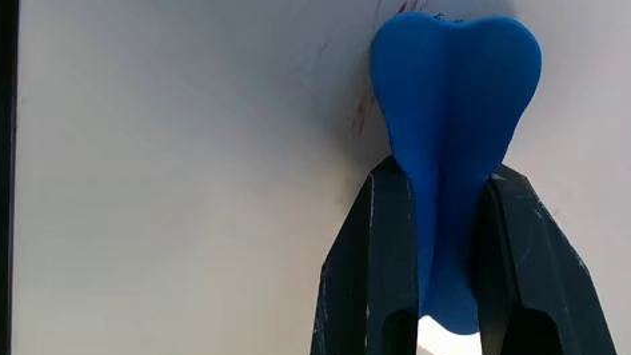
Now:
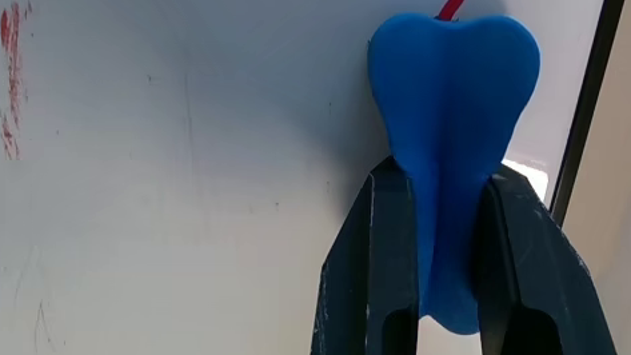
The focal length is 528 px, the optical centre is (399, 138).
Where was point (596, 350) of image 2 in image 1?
on the gripper
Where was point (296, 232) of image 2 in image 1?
hidden
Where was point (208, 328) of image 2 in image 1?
hidden
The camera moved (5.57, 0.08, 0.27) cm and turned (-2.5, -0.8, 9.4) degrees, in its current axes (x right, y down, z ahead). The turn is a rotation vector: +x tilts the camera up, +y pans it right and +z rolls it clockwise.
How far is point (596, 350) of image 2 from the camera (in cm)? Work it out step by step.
In image 1: it moves with the camera, so can't triangulate
Estimated depth ≈ 7.5 cm
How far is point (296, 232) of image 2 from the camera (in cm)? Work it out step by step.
In image 1: hidden, so can't triangulate
Estimated depth ≈ 13.8 cm
